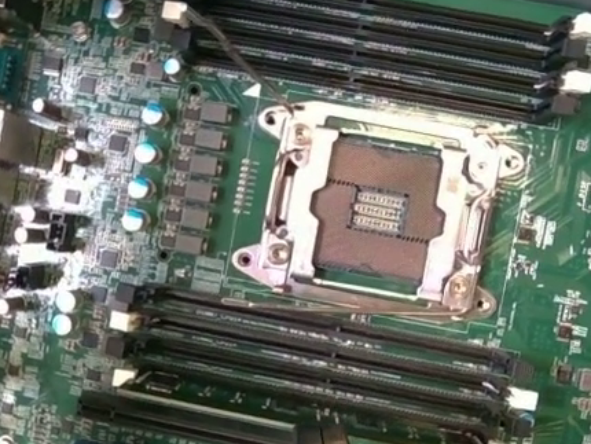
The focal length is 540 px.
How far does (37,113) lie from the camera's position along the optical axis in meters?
0.206

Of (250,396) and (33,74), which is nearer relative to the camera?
(250,396)

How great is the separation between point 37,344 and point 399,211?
15.4cm

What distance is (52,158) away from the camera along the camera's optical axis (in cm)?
21.5

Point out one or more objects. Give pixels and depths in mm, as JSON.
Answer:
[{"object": "socket", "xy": [380, 205], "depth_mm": 212}]

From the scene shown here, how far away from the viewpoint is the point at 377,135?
210 mm

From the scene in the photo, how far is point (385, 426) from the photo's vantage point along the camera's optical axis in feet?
0.633

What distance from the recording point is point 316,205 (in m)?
0.210

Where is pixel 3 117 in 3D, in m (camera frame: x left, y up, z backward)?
(0.103, 0.037, -0.188)

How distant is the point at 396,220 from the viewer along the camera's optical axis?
8.31 inches

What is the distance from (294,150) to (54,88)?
101 mm

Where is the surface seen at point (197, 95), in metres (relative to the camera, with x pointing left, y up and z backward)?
(0.039, 0.050, -0.215)

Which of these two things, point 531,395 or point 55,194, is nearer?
point 531,395

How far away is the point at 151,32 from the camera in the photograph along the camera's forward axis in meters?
0.216

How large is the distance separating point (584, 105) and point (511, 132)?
0.030 meters

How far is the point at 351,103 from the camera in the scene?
0.698ft

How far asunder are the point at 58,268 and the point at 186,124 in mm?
78

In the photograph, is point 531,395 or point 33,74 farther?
point 33,74
